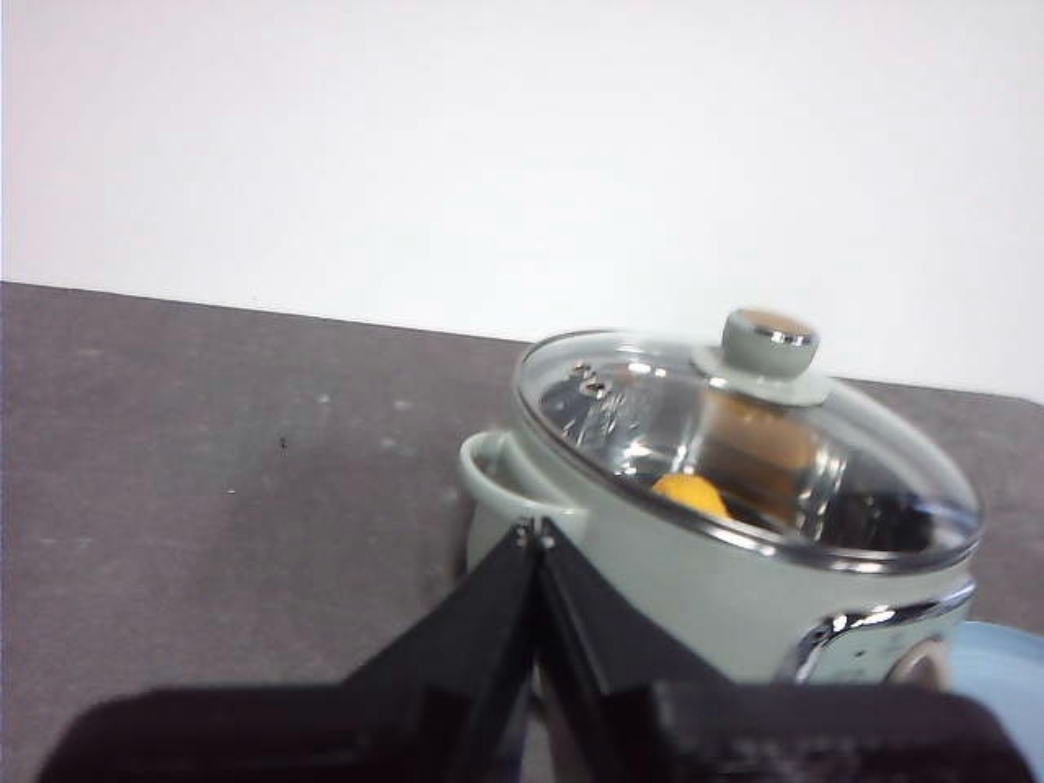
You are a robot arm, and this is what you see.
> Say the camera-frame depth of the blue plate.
45.4 cm
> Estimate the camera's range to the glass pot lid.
28.4 cm
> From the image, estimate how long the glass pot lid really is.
24.5 cm
